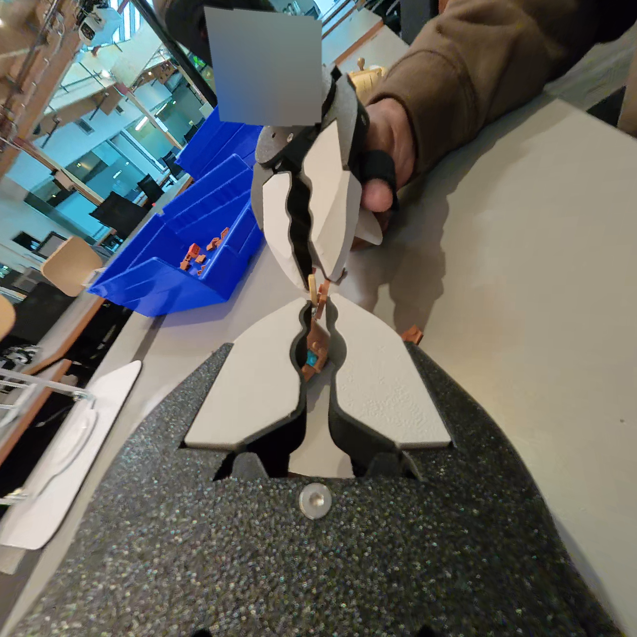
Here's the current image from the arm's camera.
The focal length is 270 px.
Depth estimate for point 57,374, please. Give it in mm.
Estimated at 1291 mm.
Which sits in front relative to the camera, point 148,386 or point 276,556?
It looks like point 276,556 is nearer.
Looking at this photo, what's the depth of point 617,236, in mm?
Around 144 mm.
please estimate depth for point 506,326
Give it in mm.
Point 506,326 sits about 151 mm away.
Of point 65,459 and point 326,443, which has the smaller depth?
Point 326,443 sits closer.
